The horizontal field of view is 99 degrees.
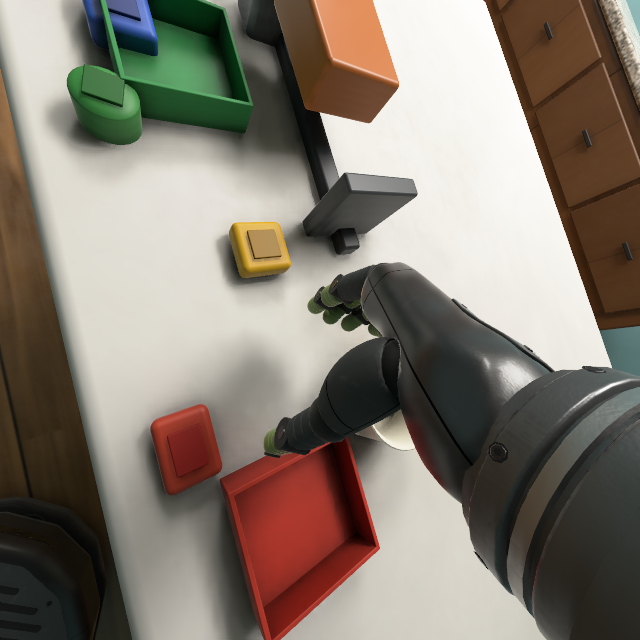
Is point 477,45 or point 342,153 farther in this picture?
point 477,45

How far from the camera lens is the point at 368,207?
275mm

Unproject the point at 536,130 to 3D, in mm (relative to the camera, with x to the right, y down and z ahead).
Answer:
(1350, -1182, 1680)

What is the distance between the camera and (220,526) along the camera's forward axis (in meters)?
0.213

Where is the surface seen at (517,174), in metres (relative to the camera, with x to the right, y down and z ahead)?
(0.468, -0.345, 0.638)

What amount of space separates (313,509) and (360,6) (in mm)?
477

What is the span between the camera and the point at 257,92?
31.1cm

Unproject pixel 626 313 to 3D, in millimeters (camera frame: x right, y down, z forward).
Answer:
(1735, -37, 1525)

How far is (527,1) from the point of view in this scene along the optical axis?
5.188 ft

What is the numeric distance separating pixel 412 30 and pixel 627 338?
3032 mm

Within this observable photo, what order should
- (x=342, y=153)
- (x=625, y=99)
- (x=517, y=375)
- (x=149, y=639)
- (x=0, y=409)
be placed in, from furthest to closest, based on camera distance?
(x=625, y=99) → (x=0, y=409) → (x=342, y=153) → (x=149, y=639) → (x=517, y=375)

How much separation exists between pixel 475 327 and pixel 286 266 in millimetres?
204

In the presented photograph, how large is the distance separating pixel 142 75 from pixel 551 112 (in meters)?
2.277

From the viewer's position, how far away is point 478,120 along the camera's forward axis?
1.934 ft

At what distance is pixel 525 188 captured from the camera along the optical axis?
0.646 m

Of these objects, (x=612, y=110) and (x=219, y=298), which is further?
(x=612, y=110)

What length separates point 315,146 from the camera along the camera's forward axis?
1.036ft

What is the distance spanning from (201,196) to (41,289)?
2.818 ft

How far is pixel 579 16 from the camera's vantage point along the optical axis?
143.0cm

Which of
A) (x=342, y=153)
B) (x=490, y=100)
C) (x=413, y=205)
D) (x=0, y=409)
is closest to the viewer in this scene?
(x=342, y=153)

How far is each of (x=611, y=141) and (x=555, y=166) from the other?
23.5cm

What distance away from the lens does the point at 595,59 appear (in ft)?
4.645

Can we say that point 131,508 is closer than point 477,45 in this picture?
Yes
